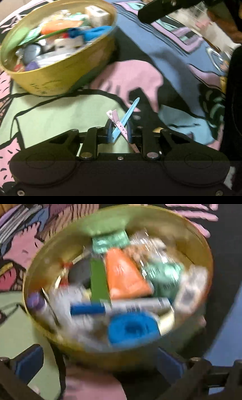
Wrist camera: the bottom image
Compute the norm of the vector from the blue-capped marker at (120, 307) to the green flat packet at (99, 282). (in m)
I'd say 0.047 metres.
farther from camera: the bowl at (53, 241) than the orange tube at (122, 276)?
yes
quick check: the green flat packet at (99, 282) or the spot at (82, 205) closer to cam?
The green flat packet at (99, 282) is closest.
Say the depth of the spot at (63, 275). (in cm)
35.9 centimetres.
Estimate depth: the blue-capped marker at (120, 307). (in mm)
Looks like 239 millimetres.
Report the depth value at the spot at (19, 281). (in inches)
Estimated at 15.0 inches.
